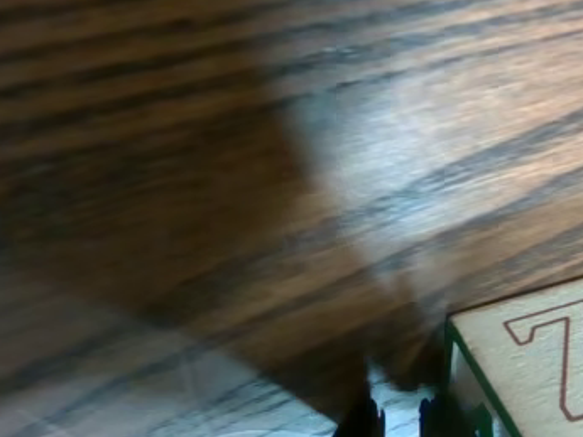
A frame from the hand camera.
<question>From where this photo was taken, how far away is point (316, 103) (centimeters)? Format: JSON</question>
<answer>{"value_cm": 6.0}</answer>
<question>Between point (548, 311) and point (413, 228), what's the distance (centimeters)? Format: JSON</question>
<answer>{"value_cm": 2.9}</answer>
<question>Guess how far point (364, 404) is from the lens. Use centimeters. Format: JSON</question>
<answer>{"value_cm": 8.6}</answer>
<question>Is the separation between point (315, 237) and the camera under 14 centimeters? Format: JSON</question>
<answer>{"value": true}</answer>
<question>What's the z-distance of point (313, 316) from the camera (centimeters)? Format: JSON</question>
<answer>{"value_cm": 7.8}</answer>
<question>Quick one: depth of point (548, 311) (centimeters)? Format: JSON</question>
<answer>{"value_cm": 8.1}</answer>
